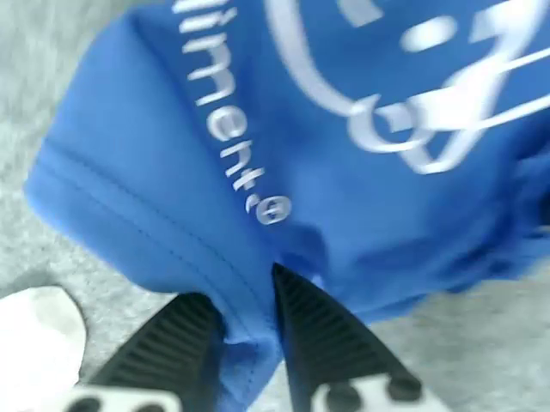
What's the depth of the surface at (x=103, y=342) in this frame?
Answer:
8.1 inches from the camera.
Estimate the camera's range to the blue shirt at (x=344, y=154).
Answer:
6.0 inches from the camera.
Work out which of the surface at (x=332, y=118) and the surface at (x=406, y=354) is closer to the camera.
Answer:
The surface at (x=332, y=118) sits closer.
The surface at (x=88, y=45) nearer to the lens than the surface at (x=469, y=303)? Yes or no?
Answer:
yes
Give me the direct distance from the surface at (x=406, y=354) to the blue shirt at (x=344, y=154).
Answer:
About 5.0 inches apart.
depth check: the surface at (x=426, y=323) vs the surface at (x=474, y=254), which is farther
Answer:
Farther: the surface at (x=426, y=323)
Work out how far the surface at (x=426, y=323) is from the surface at (x=474, y=254).
Answer:
2.1 inches or so.
Estimate the distance that separates the surface at (x=103, y=342) and the surface at (x=469, y=303).
Answer:
The distance is about 7.5 inches.
